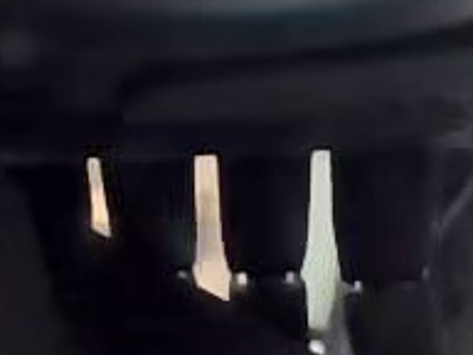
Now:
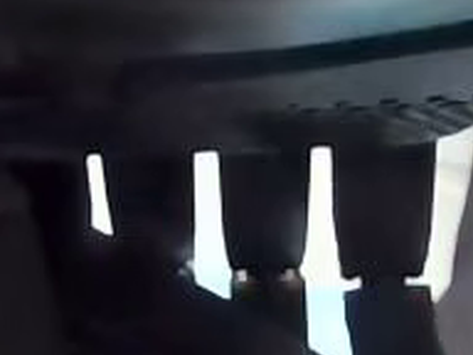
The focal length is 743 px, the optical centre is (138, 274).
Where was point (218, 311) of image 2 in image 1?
on the gripper
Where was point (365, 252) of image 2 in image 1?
moved
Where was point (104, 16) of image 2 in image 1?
on the gripper
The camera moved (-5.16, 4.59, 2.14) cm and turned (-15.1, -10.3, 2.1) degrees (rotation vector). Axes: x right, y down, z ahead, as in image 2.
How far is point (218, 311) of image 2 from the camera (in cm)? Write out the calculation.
In image 1: it moves with the camera, so can't triangulate
Depth ≈ 9.8 cm
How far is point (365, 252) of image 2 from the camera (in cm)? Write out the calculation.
In image 1: it moved, so can't triangulate
Depth ≈ 13.5 cm
